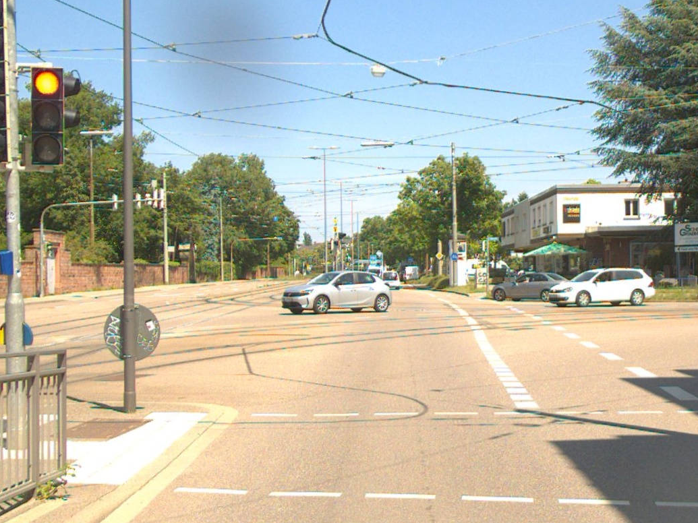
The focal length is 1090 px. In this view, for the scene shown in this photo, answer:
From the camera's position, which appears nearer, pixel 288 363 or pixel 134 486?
pixel 134 486

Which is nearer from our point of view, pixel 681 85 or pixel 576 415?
pixel 576 415

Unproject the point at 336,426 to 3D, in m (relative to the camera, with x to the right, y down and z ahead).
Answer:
(-0.11, 1.57, 10.88)

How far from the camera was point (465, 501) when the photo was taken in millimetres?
7390

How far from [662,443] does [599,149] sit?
182 feet

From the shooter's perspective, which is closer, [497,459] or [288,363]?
[497,459]

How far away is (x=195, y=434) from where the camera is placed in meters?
10.4

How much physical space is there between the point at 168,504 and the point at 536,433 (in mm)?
4129

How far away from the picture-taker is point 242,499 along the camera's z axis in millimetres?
7475

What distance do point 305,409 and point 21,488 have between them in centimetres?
540

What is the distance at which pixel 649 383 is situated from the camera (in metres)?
14.4

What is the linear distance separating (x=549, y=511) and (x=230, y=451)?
3382mm

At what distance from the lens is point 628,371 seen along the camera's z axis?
52.8 feet

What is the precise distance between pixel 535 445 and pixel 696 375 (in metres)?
6.52

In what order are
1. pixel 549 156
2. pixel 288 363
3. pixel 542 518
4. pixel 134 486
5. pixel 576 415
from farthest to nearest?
1. pixel 549 156
2. pixel 288 363
3. pixel 576 415
4. pixel 134 486
5. pixel 542 518

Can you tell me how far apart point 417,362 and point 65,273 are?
5850 cm

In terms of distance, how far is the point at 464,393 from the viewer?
1348cm

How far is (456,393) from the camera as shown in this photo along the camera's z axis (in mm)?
13528

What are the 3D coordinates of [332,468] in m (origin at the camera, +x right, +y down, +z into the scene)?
(-0.13, 1.57, 8.66)

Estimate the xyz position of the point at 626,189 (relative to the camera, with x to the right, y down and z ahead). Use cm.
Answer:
(1960, -488, 7590)

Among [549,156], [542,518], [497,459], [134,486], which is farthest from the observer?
[549,156]

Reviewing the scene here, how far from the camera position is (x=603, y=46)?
66.4 m

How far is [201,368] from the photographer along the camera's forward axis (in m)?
17.3
